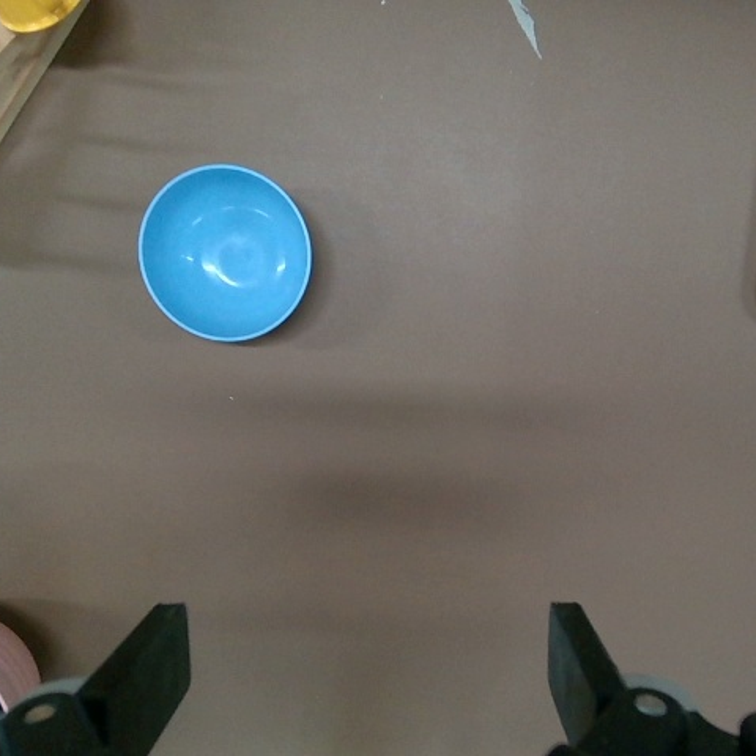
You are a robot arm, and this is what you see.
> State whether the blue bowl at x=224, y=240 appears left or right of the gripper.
Left
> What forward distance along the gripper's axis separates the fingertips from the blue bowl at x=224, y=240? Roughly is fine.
~14 in
